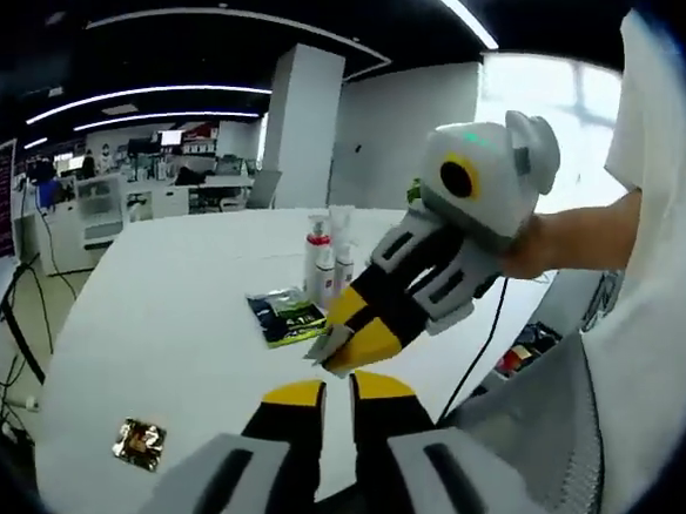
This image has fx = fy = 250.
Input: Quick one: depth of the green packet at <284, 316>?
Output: 42.0 cm
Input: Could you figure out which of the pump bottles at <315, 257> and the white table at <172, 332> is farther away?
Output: the pump bottles
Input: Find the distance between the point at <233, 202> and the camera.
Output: 264.0 cm
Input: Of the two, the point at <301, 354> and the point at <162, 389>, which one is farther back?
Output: the point at <301, 354>
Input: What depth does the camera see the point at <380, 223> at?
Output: 120.3 cm
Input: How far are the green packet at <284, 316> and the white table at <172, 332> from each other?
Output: 20.5 cm
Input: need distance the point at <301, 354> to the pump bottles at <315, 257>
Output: 18.0 cm
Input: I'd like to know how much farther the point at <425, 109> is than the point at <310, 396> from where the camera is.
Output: 243.5 cm
